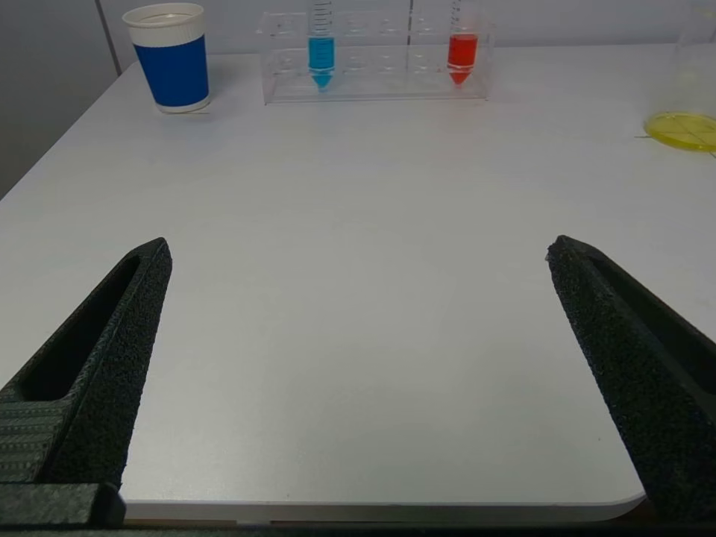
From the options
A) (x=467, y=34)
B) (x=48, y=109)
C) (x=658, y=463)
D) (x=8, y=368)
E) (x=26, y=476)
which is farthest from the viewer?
(x=48, y=109)

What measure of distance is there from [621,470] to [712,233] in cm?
21.7

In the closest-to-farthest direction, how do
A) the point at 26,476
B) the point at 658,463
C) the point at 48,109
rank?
the point at 26,476
the point at 658,463
the point at 48,109

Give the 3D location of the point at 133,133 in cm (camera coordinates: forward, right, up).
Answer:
(47.3, -23.0, 13.8)

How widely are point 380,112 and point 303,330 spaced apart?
300 millimetres

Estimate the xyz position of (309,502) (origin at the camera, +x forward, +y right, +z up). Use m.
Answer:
(0.209, -0.022, -0.102)

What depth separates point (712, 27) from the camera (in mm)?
403

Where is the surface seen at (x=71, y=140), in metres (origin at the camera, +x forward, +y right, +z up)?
(0.464, -0.290, 0.130)

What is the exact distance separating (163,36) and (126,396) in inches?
18.17

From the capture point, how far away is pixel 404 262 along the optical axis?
32.7 centimetres

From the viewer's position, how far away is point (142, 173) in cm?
41.2

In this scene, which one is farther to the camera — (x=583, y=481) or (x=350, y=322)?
(x=350, y=322)

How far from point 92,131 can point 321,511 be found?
44.7 centimetres

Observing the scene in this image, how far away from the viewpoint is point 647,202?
0.380 m

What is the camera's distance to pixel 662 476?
3.21 inches

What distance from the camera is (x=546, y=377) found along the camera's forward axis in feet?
0.853

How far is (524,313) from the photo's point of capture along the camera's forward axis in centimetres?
29.3

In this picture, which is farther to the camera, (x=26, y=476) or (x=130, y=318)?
(x=130, y=318)

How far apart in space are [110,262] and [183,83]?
0.810 feet

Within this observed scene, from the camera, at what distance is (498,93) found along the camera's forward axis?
0.539m

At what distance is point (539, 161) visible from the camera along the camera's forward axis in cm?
42.5

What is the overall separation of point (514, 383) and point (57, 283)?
0.293 metres
